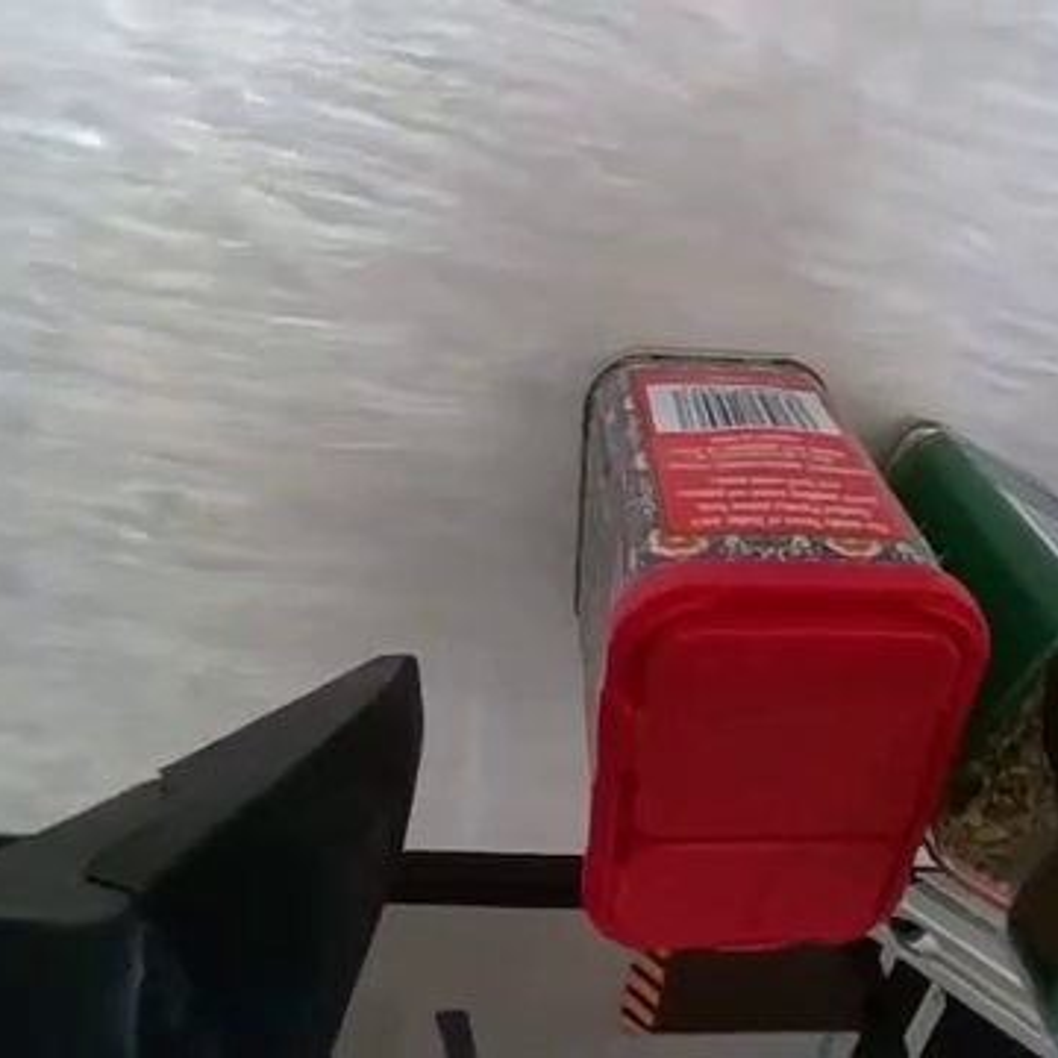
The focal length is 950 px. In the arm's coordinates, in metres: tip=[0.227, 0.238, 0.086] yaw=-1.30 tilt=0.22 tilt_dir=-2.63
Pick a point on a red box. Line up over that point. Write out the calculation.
Red box: at (765, 677)
Spot straight below the gripper: (744, 693)
Error right in the image ≈ 0.002 m
Error up in the image ≈ 0.006 m
Image right, in the arm's axes = (cos(yaw), sin(yaw)) = (cos(-1.30), sin(-1.30)) = (0.267, -0.964)
Image up, in the arm's axes = (-sin(yaw), cos(yaw)) = (0.964, 0.267)
Move = error right * image right + error up * image up = 0.002 * (0.267, -0.964) + 0.006 * (0.964, 0.267) = (0.006, 0.000) m
Target = tip + move = (0.227, 0.238) + (0.006, 0.000) = (0.233, 0.238) m
Length of the move = sqrt(0.006^2 + 0.000^2) = 0.006 m
Lined up already (within 0.02 m)? 0.006 < 0.02, so yes
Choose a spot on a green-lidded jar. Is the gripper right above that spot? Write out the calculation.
Green-lidded jar: at (1038, 662)
Spot straight below the gripper: (744, 693)
Error right in the image ≈ 0.037 m
Error up in the image ≈ -0.002 m
Image right, in the arm's axes = (cos(yaw), sin(yaw)) = (cos(-1.30), sin(-1.30)) = (0.267, -0.964)
Image up, in the arm's axes = (-sin(yaw), cos(yaw)) = (0.964, 0.267)
Move = error right * image right + error up * image up = 0.037 * (0.267, -0.964) + (-0.002) * (0.964, 0.267) = (0.008, -0.036) m
Target = tip + move = (0.227, 0.238) + (0.008, -0.036) = (0.235, 0.202) m
Length of the move = sqrt(0.008^2 + (-0.036)^2) = 0.037 m
Lined up (within 0.02 m)? 0.037 >= 0.02, so no
